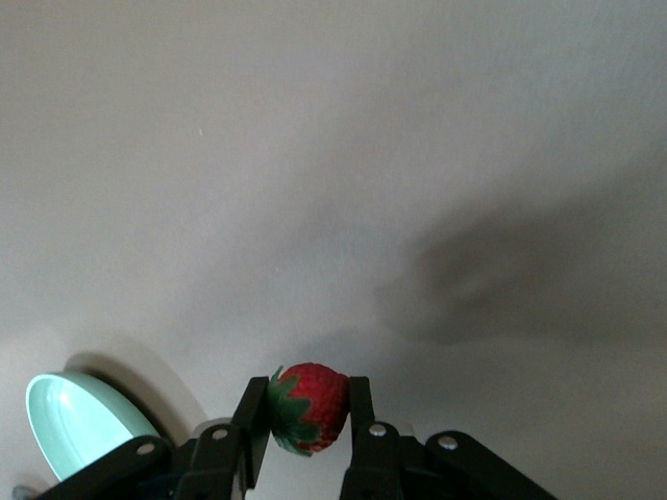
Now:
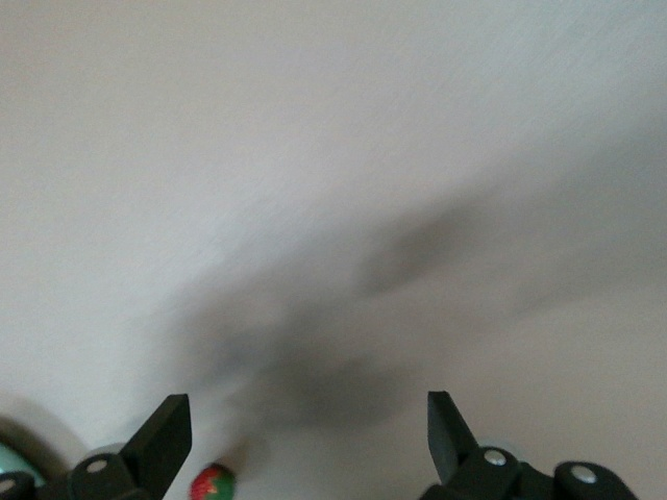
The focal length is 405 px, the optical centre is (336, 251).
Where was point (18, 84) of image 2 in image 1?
out of view
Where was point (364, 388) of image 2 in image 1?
[523, 254]
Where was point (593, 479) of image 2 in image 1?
on the gripper
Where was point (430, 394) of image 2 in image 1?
on the gripper
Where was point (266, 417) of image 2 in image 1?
[380, 323]
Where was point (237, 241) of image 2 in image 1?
[315, 67]
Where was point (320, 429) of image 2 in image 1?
[459, 332]
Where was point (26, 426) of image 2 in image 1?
[127, 369]
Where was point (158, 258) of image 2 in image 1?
[224, 126]
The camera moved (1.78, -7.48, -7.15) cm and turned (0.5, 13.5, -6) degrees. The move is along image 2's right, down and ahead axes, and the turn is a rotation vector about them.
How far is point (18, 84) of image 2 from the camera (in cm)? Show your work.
Same point in image 1: out of view, so can't triangulate
Depth by eye ~ 24.8 cm
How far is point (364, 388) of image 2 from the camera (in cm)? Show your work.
Same point in image 1: (523, 254)
Lens distortion: small
Without the rotation = (523, 254) rotated by (-0.5, -13.5, 6) degrees = (416, 271)
Shift in y = 271 - 388 = -117 px
Pixels from centre = 271 - 251 = 20 px
Depth = (focal length * move down - pixels from centre * move ahead) / shift = (405 * (-7.48) - 20 * (-7.15)) / (-117) = (-3029.4 - (-143)) / (-117) = -2886.4 / (-117) = 24.7 cm
